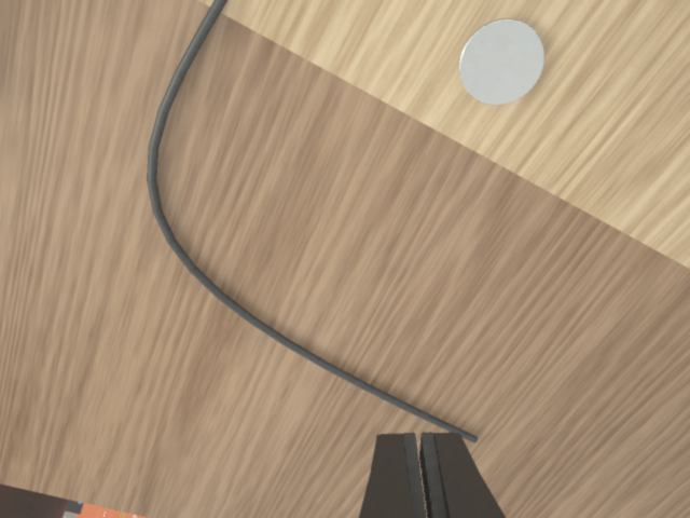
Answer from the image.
In this picture, how far from the camera is pixel (233,8)? Roughly is fine.
Approximately 0.17 m.

How far away from the viewer does the coin at pixel (501,62) sit? Roughly is fine.
Approximately 0.18 m.

Give me the range from the camera to pixel (570,58). Roughly is fine.
Approximately 0.18 m.

